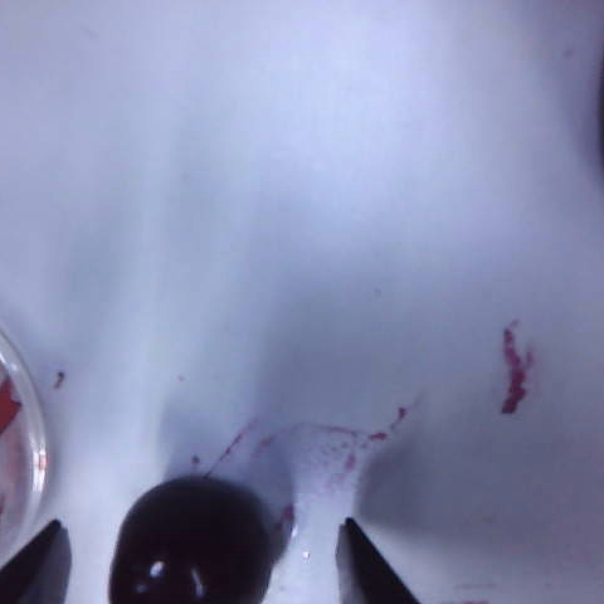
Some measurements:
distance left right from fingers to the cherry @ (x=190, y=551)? The sideways correction needed to align the end effector with the cherry @ (x=190, y=551) is 0.003 metres left.
